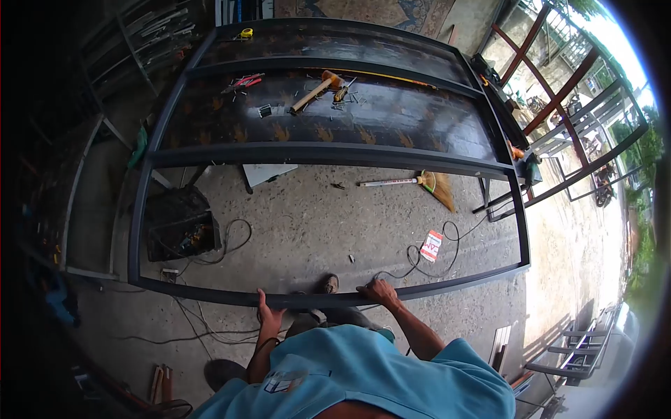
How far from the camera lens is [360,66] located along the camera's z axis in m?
0.952

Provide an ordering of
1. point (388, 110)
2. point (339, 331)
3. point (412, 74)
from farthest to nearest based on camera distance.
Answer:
point (412, 74)
point (388, 110)
point (339, 331)

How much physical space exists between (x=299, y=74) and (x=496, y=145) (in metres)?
1.106

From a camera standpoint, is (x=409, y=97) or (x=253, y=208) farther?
(x=253, y=208)

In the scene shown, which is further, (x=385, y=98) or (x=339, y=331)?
(x=385, y=98)

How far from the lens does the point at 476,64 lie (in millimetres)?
1162

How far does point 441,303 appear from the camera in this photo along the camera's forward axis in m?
1.383

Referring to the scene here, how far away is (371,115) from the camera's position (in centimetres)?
84.3

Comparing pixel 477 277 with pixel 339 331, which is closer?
pixel 339 331

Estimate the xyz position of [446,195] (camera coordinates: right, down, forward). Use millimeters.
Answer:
(864, -86, 1630)

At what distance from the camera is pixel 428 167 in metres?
0.907

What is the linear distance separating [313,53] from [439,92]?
0.726 m

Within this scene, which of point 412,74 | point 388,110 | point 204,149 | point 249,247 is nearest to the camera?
point 204,149

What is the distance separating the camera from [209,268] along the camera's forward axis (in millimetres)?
1212

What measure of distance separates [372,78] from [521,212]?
1.011 m

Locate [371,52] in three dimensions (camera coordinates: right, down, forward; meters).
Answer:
(0.174, -0.910, 1.020)

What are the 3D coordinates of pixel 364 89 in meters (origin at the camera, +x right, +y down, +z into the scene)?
(0.101, -0.548, 0.896)

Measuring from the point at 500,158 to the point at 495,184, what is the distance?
1.157 metres

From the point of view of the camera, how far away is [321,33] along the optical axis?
40.48 inches

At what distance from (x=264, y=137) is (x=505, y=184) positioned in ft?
7.480

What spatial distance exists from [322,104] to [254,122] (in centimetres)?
29.5

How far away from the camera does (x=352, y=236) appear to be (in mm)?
1451

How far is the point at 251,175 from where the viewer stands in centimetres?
143.9
